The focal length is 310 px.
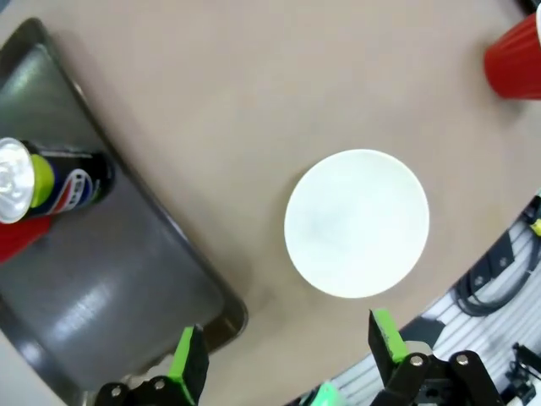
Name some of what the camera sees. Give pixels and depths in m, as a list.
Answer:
- cream bowl (356, 222): 0.221 m
- Pepsi-logo can (62, 179): 0.165 m
- desk (254, 93): 0.246 m

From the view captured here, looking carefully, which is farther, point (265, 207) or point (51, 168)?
point (265, 207)

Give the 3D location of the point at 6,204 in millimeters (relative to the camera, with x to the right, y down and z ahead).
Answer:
(-161, -2, 137)

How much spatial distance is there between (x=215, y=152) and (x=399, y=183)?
0.15m

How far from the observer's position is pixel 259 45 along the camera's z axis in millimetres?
240

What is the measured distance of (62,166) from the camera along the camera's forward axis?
0.17 meters

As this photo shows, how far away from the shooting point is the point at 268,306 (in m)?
0.28

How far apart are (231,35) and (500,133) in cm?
29.0

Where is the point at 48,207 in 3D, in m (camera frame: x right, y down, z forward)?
(-0.142, 0.000, 0.161)

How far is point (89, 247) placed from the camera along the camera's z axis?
25.8 centimetres

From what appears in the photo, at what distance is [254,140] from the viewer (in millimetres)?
252

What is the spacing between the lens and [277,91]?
24.7 centimetres

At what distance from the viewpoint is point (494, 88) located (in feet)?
0.81

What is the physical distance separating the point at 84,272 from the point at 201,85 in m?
0.21

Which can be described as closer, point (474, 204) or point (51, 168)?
point (51, 168)

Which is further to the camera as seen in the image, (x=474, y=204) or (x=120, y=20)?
(x=474, y=204)

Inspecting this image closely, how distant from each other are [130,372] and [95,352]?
46mm

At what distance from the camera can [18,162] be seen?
0.438 feet
